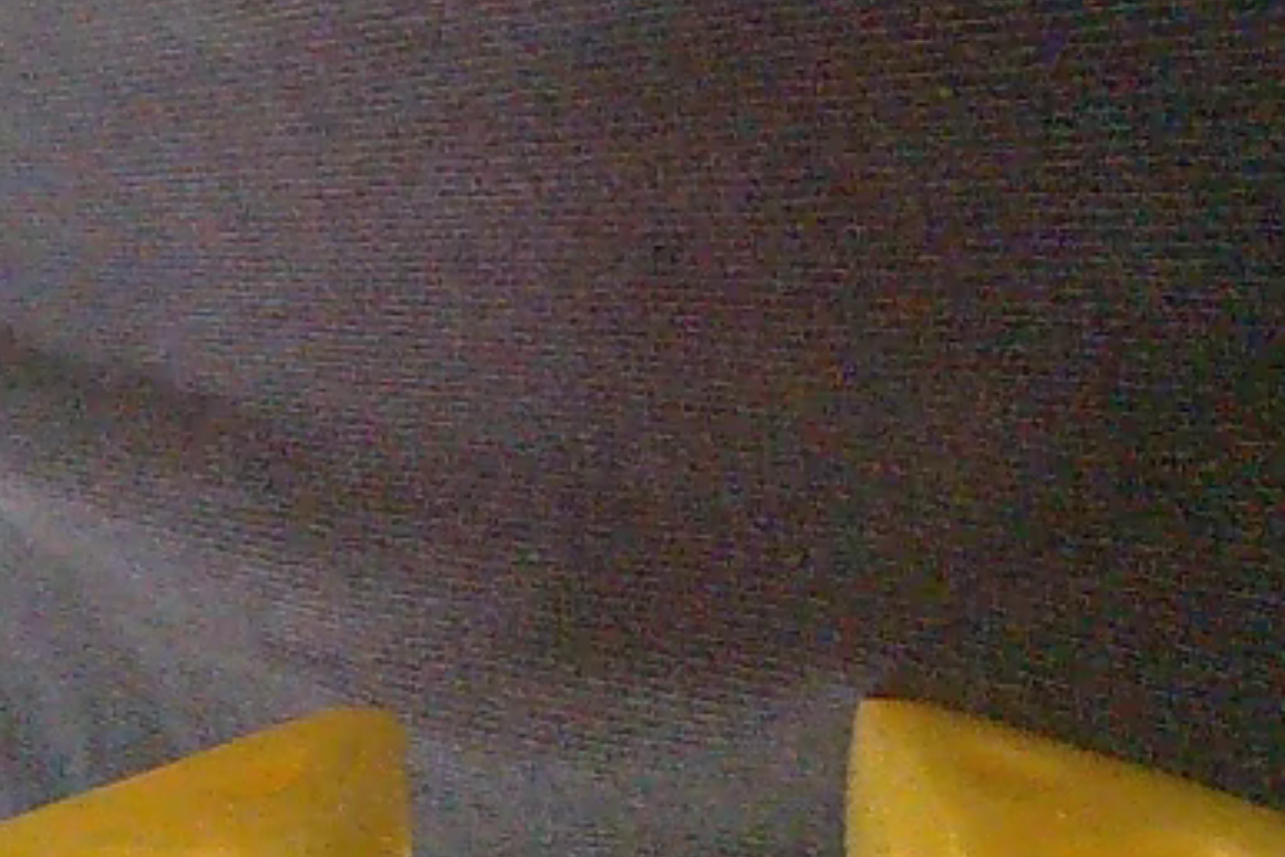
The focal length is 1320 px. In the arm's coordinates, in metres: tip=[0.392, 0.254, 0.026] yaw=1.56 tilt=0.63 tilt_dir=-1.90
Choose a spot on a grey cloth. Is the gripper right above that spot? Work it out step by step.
Grey cloth: pixel (599, 131)
Where the gripper would land: (686, 720)
Offset right in the image ≈ -0.007 m
Offset up in the image ≈ 0.044 m
Image right, in the arm's axes = (cos(yaw), sin(yaw)) = (cos(1.56), sin(1.56)) = (0.011, 1.000)
Image up, in the arm's axes = (-sin(yaw), cos(yaw)) = (-1.000, 0.011)
Move = offset right · image right + offset up · image up = -0.007 · (0.011, 1.000) + 0.044 · (-1.000, 0.011) = (-0.044, -0.007) m
New position = tip + move = (0.392, 0.254) + (-0.044, -0.007) = (0.348, 0.247) m
Length of the move = √((-0.044)² + (-0.007)²) = 0.045 m
Lined up (within 0.02 m)? 0.045 ≥ 0.02, so no
